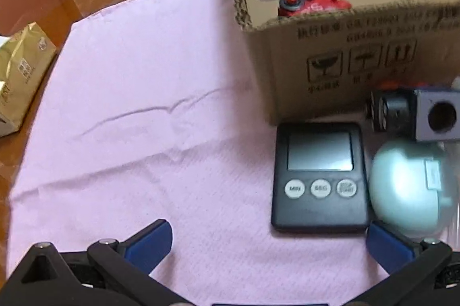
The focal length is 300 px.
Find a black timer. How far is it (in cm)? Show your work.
Pixel: (318, 179)
Opposite edges: (274, 177), (366, 177)
Size in pixels = 366 − 274 = 92 px
Actual size ≈ 5.1 cm
Distance from the camera = focal length × actual size ÷ size in pixels = 300 × 5.1 ÷ 92 = 16.6 cm
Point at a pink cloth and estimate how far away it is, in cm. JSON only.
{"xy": [148, 125], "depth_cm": 20.8}
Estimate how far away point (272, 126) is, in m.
0.194
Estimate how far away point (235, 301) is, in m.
0.139
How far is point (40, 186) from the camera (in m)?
0.191
